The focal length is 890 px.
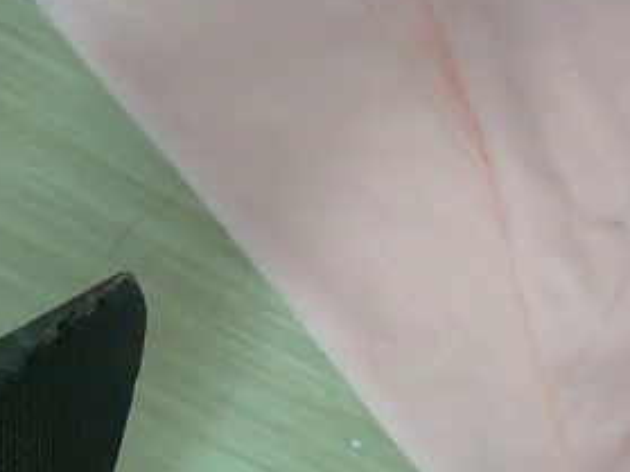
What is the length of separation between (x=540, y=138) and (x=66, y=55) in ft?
0.457

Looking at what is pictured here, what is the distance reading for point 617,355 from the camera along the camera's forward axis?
0.921ft

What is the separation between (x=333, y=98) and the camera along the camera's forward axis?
0.846 feet

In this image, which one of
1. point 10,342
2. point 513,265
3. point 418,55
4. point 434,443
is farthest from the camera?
point 434,443

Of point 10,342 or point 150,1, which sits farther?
point 150,1

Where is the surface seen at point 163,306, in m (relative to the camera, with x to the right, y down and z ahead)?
(-0.048, 0.022, 0.296)

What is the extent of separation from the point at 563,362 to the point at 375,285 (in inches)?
2.63

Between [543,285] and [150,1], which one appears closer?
[150,1]

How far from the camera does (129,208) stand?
28.3 centimetres

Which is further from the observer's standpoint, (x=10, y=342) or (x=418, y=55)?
(x=418, y=55)

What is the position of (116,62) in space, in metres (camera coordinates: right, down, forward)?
(-0.056, -0.050, 0.262)

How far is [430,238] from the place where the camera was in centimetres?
27.2

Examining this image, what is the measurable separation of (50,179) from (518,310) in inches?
5.89

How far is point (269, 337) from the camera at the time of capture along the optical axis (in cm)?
29.6

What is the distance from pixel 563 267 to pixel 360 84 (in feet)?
0.279

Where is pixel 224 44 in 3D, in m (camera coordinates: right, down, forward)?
(-0.025, -0.055, 0.256)

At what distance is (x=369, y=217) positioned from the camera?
27.2cm

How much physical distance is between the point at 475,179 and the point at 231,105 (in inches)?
2.96

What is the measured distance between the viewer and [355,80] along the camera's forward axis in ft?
0.836

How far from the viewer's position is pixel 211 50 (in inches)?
10.13

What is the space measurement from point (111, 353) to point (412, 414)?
0.574 ft

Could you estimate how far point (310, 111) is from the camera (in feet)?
0.856

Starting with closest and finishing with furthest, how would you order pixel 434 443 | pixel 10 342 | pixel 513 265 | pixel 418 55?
pixel 10 342 → pixel 418 55 → pixel 513 265 → pixel 434 443
